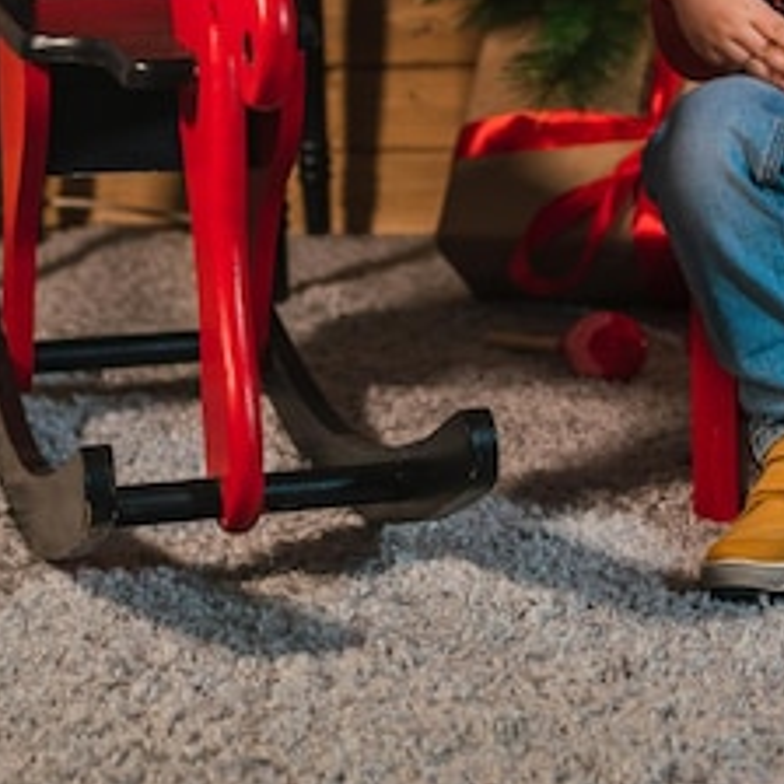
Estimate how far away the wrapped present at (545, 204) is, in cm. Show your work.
Edges: (658, 66), (658, 309)
Physical size: about 23.7 cm
Size in pixels = 309 - 66 = 243 px
Focal length: about 2640 px
Depth = focal length * physical size / size in pixels = 2640 * 23.7 / 243 = 257.5 cm
